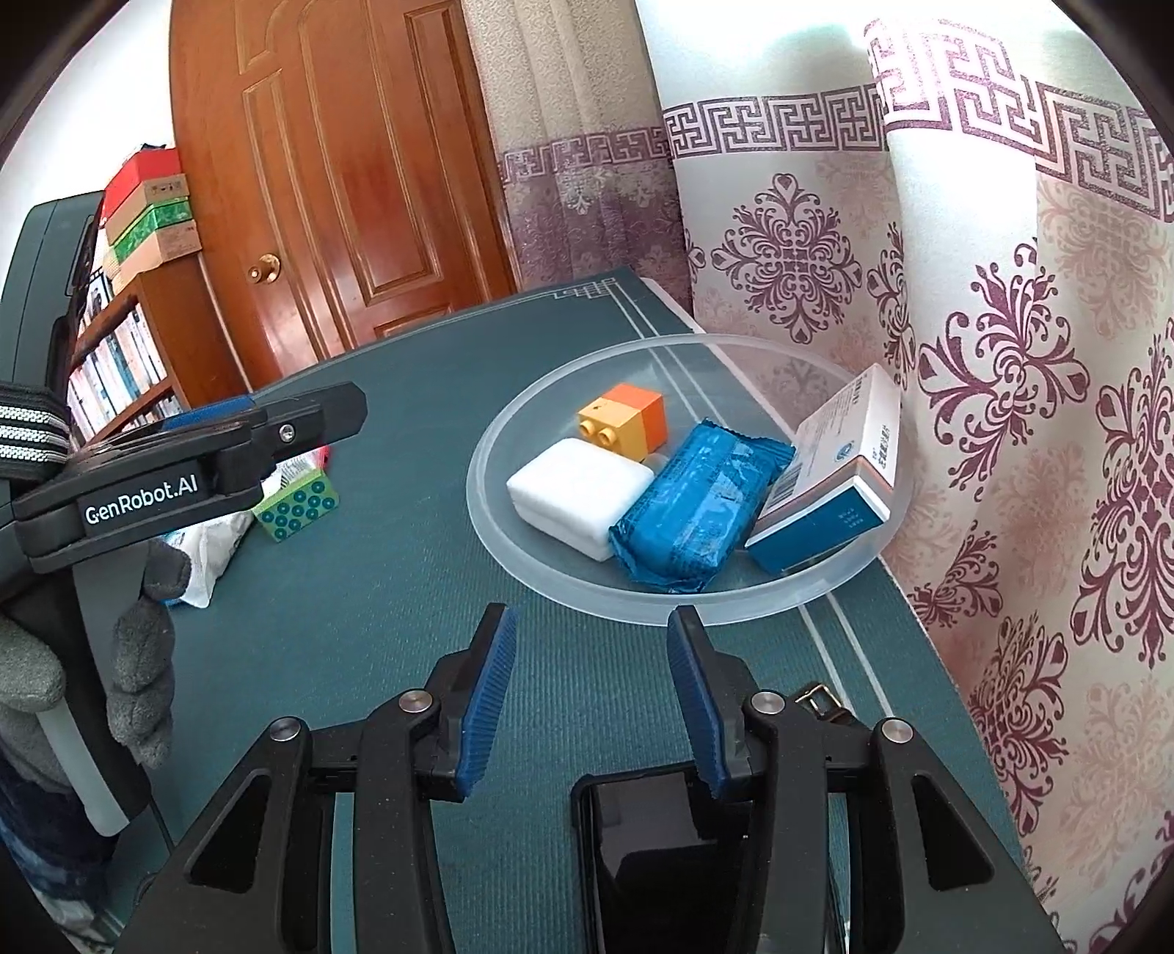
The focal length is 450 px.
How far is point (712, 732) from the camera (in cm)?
7.1
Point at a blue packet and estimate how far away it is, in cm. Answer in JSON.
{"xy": [682, 528], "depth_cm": 17.8}
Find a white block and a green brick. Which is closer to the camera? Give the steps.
White block: pixel (577, 488), depth ≈ 20.3 cm
Green brick: pixel (299, 505), depth ≈ 27.1 cm
Compare the depths: 20.3 < 27.1
Answer: white block
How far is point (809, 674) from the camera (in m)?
0.15
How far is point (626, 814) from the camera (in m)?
0.12
